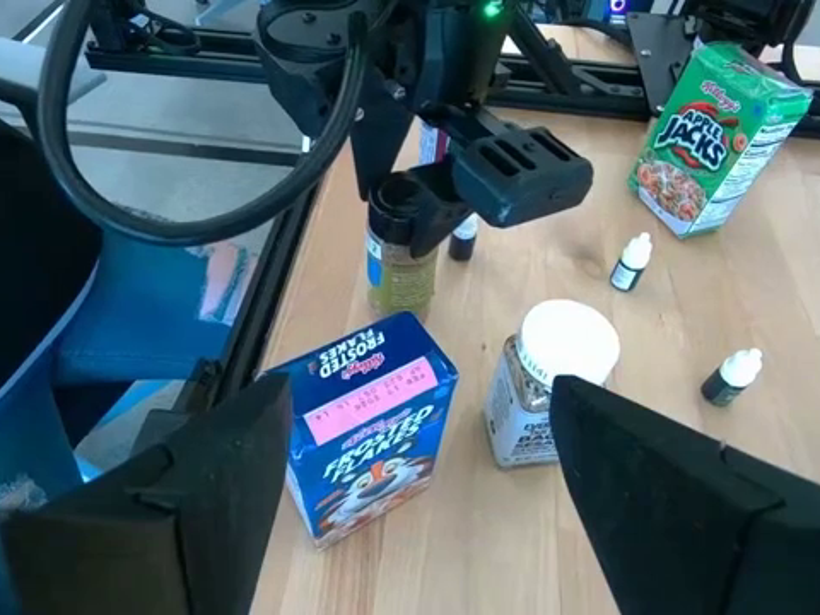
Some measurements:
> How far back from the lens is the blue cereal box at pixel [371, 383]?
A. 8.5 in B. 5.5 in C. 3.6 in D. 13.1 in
A. 8.5 in
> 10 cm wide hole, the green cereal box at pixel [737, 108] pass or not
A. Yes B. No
A. Yes
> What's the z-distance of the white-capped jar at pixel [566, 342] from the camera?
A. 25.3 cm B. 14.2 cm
A. 25.3 cm
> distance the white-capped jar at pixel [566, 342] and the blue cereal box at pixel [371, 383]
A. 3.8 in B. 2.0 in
A. 3.8 in
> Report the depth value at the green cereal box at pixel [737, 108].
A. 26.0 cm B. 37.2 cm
B. 37.2 cm
